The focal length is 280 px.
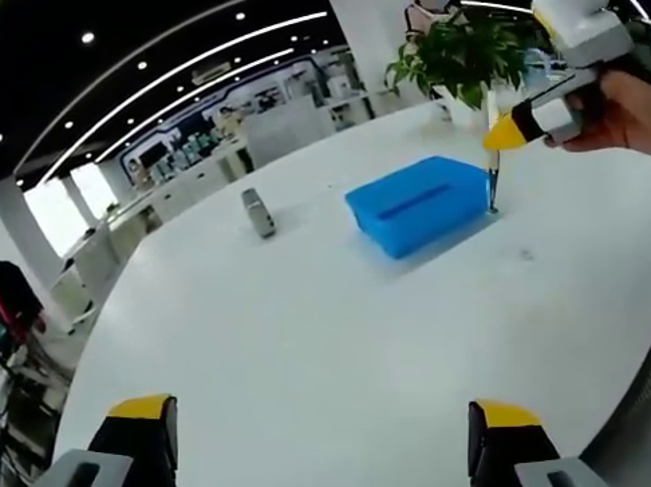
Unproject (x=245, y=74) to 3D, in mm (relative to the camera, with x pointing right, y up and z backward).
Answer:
(-1557, 3382, -4723)

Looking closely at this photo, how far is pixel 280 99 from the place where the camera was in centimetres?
498.4

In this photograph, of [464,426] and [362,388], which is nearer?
[464,426]

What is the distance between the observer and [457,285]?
10.01 inches

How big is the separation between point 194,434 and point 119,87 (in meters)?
5.097

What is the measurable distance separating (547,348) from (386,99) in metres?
3.671

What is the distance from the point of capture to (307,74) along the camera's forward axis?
4.962 meters

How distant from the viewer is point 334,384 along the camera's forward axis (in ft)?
0.710

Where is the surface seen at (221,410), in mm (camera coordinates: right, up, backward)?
(-102, -160, -227)

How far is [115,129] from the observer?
4.192 meters

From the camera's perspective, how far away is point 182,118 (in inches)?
179.14

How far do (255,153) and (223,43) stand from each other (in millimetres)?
3784

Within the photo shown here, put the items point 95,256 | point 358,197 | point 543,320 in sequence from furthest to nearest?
point 95,256
point 358,197
point 543,320

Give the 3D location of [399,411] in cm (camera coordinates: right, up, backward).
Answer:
(5.5, -12.2, -17.6)

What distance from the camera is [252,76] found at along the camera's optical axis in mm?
4776

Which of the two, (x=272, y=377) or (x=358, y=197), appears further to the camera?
(x=358, y=197)

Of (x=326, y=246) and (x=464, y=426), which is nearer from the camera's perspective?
(x=464, y=426)

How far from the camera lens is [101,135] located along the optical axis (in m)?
4.085

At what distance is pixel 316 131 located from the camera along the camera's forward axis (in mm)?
1742

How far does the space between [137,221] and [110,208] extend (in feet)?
7.148

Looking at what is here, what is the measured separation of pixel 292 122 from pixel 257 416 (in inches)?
69.03

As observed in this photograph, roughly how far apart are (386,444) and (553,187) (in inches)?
15.95

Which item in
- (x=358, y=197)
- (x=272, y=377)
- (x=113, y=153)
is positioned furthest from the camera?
(x=113, y=153)
